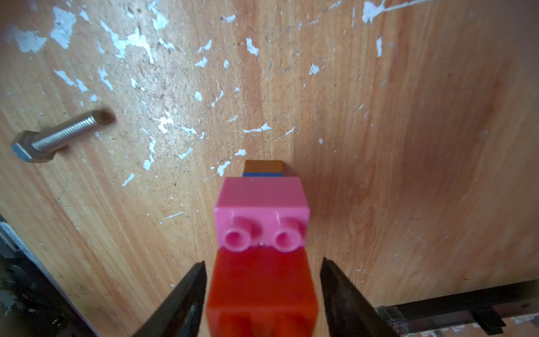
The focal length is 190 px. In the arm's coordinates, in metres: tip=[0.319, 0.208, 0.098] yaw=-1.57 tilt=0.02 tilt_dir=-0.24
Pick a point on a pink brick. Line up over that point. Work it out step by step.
Pink brick: at (262, 211)
Spot straight below the gripper: (264, 180)
Gap right in the picture ~ -0.002 m
Gap up in the picture ~ 0.045 m (measured in the arm's xy plane; from this camera angle, the point appears below the landing spot)
Picture right, in the arm's axes = (cos(yaw), sin(yaw)) = (cos(-1.57), sin(-1.57)) = (0.001, -1.000)
Picture up, in the arm's axes = (-sin(yaw), cos(yaw)) = (1.000, 0.001)
Move = gap right * picture right + gap up * picture up = -0.002 * (0.001, -1.000) + 0.045 * (1.000, 0.001) = (0.045, 0.002) m
Target = tip + move = (0.319, 0.208) + (0.045, 0.002) = (0.364, 0.210) m
Distance to move = sqrt(0.045**2 + 0.002**2) = 0.045 m
Lined up to begin with (within 0.02 m)? 0.045 >= 0.02, so no
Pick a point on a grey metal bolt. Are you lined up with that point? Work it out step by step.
Grey metal bolt: at (43, 143)
Spot straight below the gripper: (264, 180)
Gap right in the picture ~ -0.170 m
Gap up in the picture ~ 0.038 m
Picture right, in the arm's axes = (cos(yaw), sin(yaw)) = (cos(-1.57), sin(-1.57)) = (0.001, -1.000)
Picture up, in the arm's axes = (-sin(yaw), cos(yaw)) = (1.000, 0.001)
Move = gap right * picture right + gap up * picture up = -0.170 * (0.001, -1.000) + 0.038 * (1.000, 0.001) = (0.038, 0.170) m
Target = tip + move = (0.319, 0.208) + (0.038, 0.170) = (0.357, 0.378) m
Distance to move = sqrt(0.038**2 + 0.170**2) = 0.174 m
Lined up (within 0.02 m)? 0.174 >= 0.02, so no
